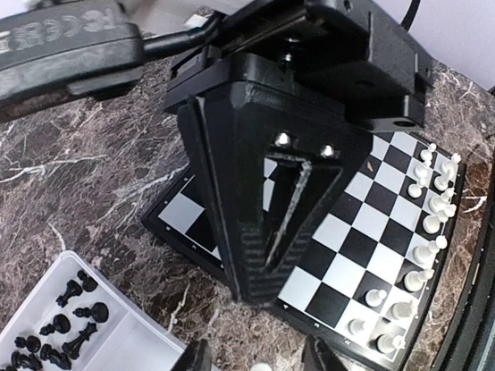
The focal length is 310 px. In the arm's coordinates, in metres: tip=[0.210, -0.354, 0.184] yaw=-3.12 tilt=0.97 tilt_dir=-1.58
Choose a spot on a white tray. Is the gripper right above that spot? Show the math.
White tray: pixel (125, 360)
Going straight down, the gripper lands at: (246, 356)
Gap right in the picture ≈ -0.107 m
Gap up in the picture ≈ -0.011 m
Picture right, in the arm's axes = (cos(yaw), sin(yaw)) = (cos(-3.12), sin(-3.12)) = (-1.000, -0.022)
Picture up, in the arm's axes = (-sin(yaw), cos(yaw)) = (0.022, -1.000)
Move = gap right * picture right + gap up * picture up = -0.107 * (-1.000, -0.022) + (-0.011) * (0.022, -1.000) = (0.107, 0.013) m
Target = tip + move = (0.210, -0.354) + (0.107, 0.013) = (0.317, -0.341) m
Distance to move = sqrt(0.107^2 + 0.013^2) = 0.108 m
Lined up (within 0.02 m)? 0.108 >= 0.02, so no
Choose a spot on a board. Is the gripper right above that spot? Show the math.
Board: pixel (361, 247)
Going straight down, the gripper lands at: (246, 356)
Gap right in the picture ≈ 0.108 m
Gap up in the picture ≈ 0.094 m
Picture right, in the arm's axes = (cos(yaw), sin(yaw)) = (cos(-3.12), sin(-3.12)) = (-1.000, -0.022)
Picture up, in the arm's axes = (-sin(yaw), cos(yaw)) = (0.022, -1.000)
Move = gap right * picture right + gap up * picture up = 0.108 * (-1.000, -0.022) + 0.094 * (0.022, -1.000) = (-0.106, -0.096) m
Target = tip + move = (0.210, -0.354) + (-0.106, -0.096) = (0.104, -0.450) m
Distance to move = sqrt((-0.106)^2 + (-0.096)^2) = 0.143 m
Lined up (within 0.02 m)? 0.143 >= 0.02, so no
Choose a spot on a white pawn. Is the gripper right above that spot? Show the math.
White pawn: pixel (424, 253)
Going straight down, the gripper lands at: (246, 356)
Gap right in the picture ≈ 0.173 m
Gap up in the picture ≈ 0.080 m
Picture right, in the arm's axes = (cos(yaw), sin(yaw)) = (cos(-3.12), sin(-3.12)) = (-1.000, -0.022)
Picture up, in the arm's axes = (-sin(yaw), cos(yaw)) = (0.022, -1.000)
Move = gap right * picture right + gap up * picture up = 0.173 * (-1.000, -0.022) + 0.080 * (0.022, -1.000) = (-0.171, -0.084) m
Target = tip + move = (0.210, -0.354) + (-0.171, -0.084) = (0.039, -0.438) m
Distance to move = sqrt((-0.171)^2 + (-0.084)^2) = 0.191 m
Lined up (within 0.02 m)? 0.191 >= 0.02, so no
